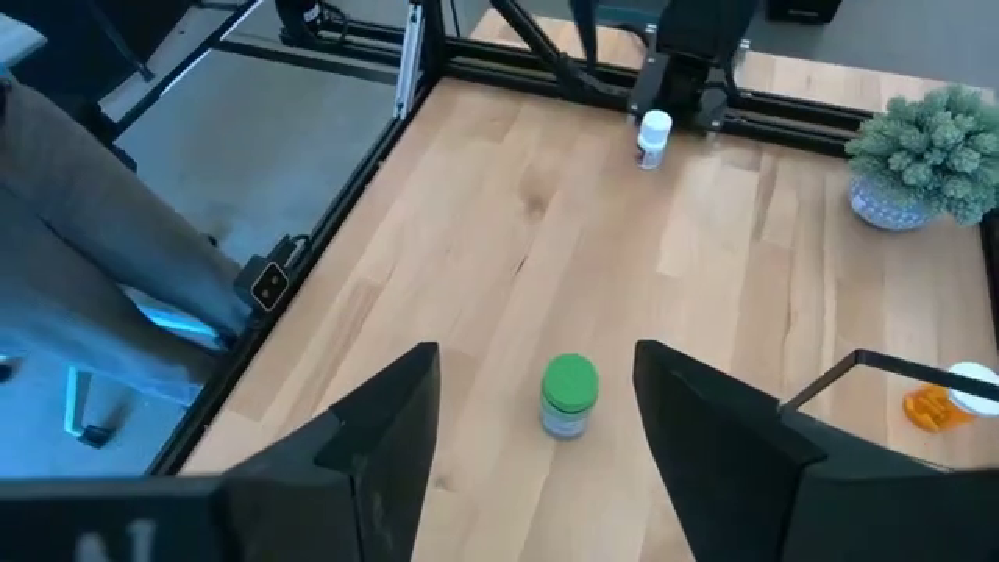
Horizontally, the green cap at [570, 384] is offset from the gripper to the right.
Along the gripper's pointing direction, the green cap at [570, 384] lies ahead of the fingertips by 10 inches.
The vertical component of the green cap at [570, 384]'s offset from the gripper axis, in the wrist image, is 7 inches down.
